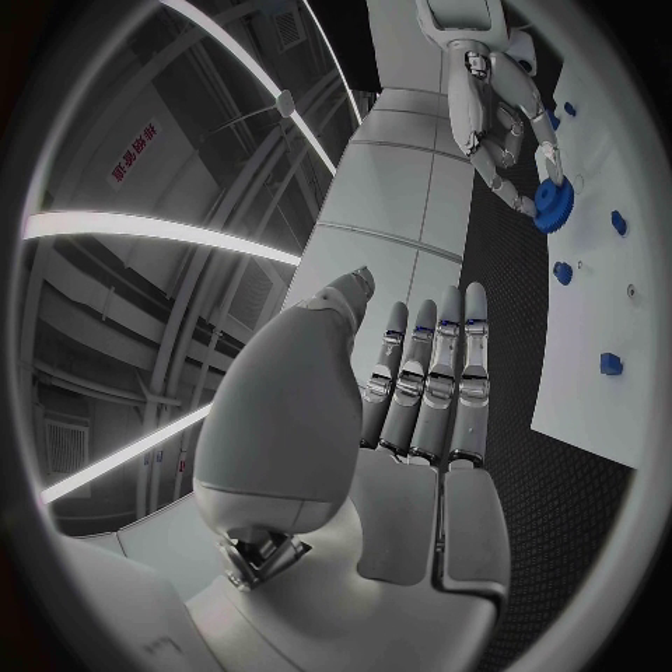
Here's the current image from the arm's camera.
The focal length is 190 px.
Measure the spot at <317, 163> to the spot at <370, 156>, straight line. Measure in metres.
2.23 m
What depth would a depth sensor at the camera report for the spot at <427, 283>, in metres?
1.10 m
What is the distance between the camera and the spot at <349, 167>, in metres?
1.49 m
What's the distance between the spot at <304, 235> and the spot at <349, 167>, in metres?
2.22 m
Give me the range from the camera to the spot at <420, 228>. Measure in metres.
1.16 m
